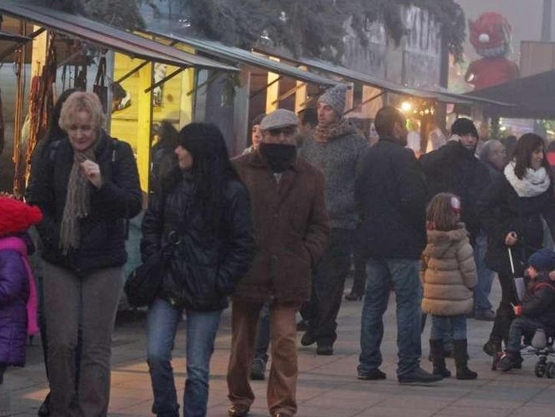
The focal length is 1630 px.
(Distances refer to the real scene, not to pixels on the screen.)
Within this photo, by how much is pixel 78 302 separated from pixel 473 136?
22.2 ft

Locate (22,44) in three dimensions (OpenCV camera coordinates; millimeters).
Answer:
(-1871, -1202, 11941)

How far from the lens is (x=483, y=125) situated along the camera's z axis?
24.8 m

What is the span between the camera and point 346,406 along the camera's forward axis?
31.7 feet

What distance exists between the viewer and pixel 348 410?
9.50 metres

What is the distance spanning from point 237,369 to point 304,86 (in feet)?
40.8

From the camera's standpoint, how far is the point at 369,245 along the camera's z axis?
10.6m

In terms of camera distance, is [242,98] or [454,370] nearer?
[454,370]

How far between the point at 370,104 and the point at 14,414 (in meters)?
21.2

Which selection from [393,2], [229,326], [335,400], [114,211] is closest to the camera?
[114,211]

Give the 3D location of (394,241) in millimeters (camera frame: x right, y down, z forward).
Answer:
(757, 212, 10504)

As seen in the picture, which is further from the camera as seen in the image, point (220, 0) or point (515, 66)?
point (515, 66)

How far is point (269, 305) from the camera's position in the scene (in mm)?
8969

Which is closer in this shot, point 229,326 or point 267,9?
point 229,326

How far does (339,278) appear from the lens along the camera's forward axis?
478 inches

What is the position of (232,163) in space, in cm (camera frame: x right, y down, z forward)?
(-23, -23, 827)

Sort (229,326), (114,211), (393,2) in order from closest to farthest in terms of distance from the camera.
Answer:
(114,211) → (229,326) → (393,2)

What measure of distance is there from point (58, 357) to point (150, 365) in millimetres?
458

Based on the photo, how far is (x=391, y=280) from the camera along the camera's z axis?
10.8 metres

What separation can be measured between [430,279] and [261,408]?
2.02 meters

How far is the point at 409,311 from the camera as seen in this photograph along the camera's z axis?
421 inches

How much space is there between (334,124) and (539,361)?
7.53ft

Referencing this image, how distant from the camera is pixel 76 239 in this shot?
7.66 meters
